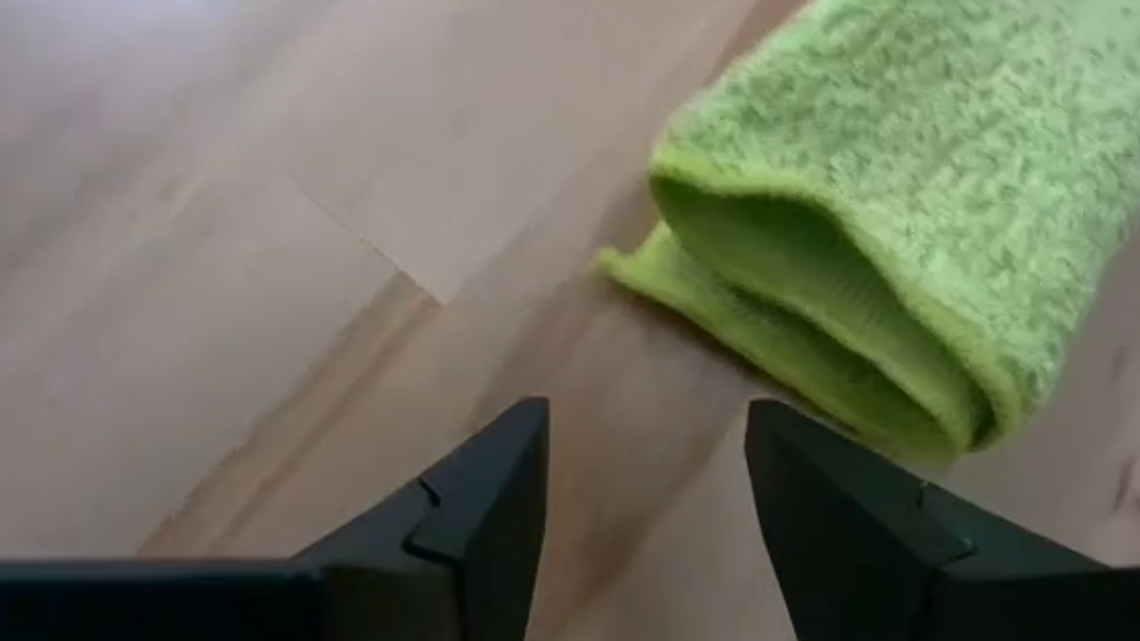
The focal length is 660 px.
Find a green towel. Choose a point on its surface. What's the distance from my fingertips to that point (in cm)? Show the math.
Where the fingertips would meet: pixel (660, 433), depth ≈ 11.0 cm
Green towel: pixel (904, 171), depth ≈ 11.3 cm
Forward = object depth - fingertip depth = 11.3 - 11.0 = 0.3 cm
Right of the fingertips ≈ 4.3 cm
Down from the fingertips ≈ -4.4 cm
Distance = √(forward² + right² + down²) = √(0.3² + 4.3² + (-4.4)²) = 6.2 cm
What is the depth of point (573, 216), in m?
0.135
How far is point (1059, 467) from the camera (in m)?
0.132
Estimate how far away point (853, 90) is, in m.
0.116
